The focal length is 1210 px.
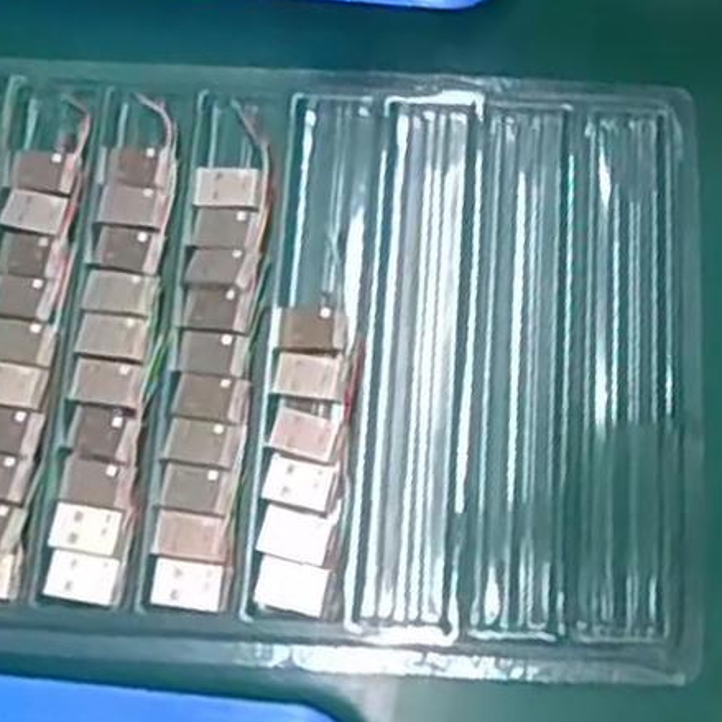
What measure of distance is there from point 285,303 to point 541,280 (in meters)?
0.075

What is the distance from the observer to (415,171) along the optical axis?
353 mm

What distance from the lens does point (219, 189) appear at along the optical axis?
35.4 centimetres

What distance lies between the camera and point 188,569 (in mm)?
338

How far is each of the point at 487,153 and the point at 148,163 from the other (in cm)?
10.0

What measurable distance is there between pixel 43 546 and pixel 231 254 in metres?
0.092

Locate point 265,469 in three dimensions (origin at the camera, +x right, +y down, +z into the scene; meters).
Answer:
(-0.025, 0.028, 0.340)

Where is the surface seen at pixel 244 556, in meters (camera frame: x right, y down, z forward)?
(-0.030, 0.051, 0.338)

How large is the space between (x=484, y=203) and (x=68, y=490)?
0.141 m

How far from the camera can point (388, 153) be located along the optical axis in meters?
0.353

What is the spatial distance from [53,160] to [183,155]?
38 millimetres

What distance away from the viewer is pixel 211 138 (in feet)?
1.173

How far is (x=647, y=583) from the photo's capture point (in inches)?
12.92

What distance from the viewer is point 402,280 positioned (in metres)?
0.350

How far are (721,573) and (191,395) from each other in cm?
15.8

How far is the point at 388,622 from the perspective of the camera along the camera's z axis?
13.09 inches

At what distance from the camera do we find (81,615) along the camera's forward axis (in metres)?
0.339

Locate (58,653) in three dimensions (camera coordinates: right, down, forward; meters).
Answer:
(-0.079, 0.075, 0.342)
